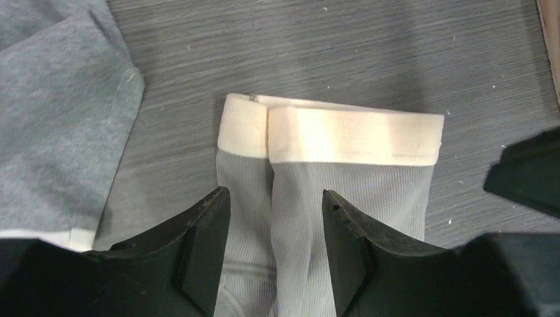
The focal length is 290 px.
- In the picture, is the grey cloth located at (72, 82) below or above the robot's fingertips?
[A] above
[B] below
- A
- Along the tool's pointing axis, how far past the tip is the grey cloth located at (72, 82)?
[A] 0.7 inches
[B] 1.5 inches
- B
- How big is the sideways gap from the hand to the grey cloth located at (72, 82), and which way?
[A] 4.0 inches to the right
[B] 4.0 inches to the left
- B
